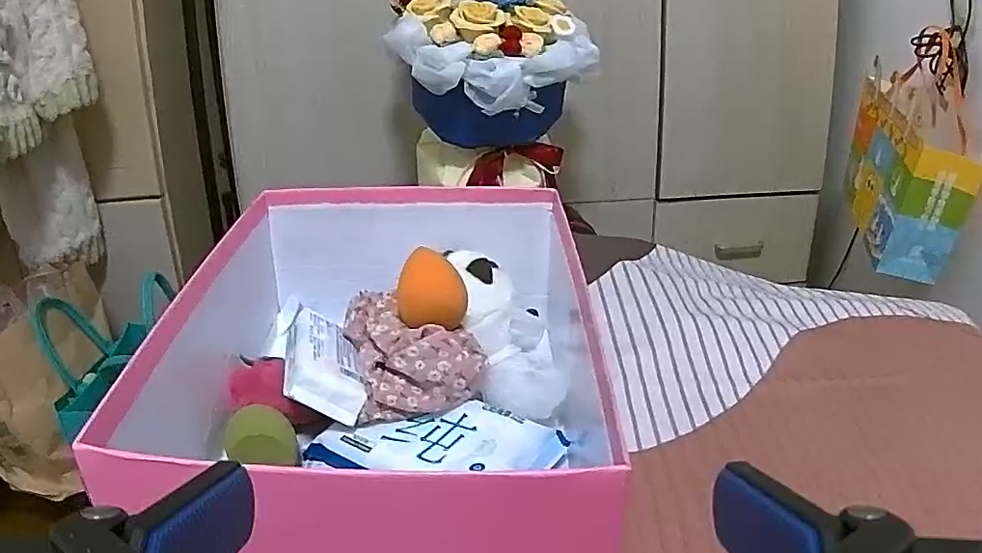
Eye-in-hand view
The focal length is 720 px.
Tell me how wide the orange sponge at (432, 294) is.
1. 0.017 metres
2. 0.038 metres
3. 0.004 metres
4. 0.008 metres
2.
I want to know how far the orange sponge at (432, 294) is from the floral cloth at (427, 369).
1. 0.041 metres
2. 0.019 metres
1.
